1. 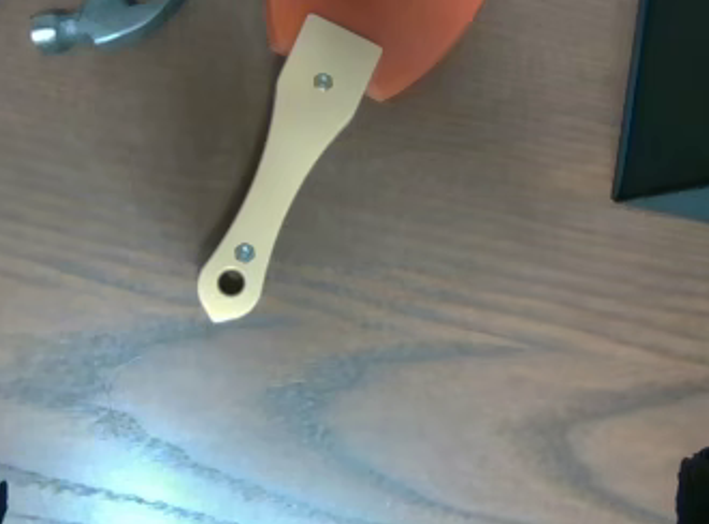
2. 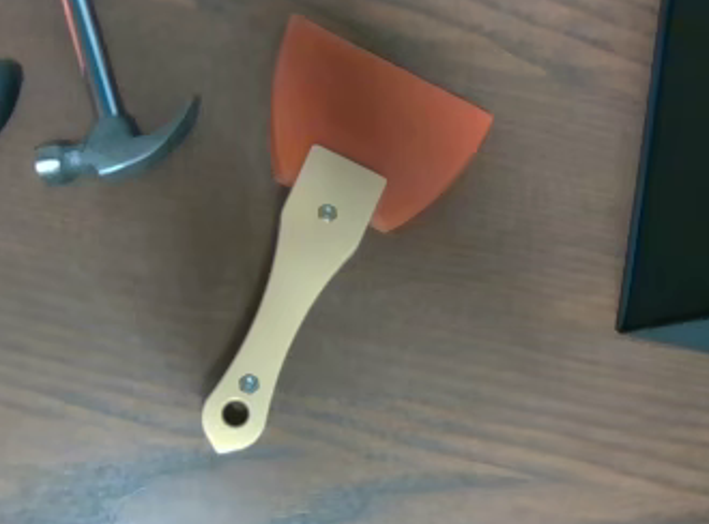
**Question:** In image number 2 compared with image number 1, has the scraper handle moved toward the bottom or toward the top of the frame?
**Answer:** Toward the bottom.

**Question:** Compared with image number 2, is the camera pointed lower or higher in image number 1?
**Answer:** Lower.

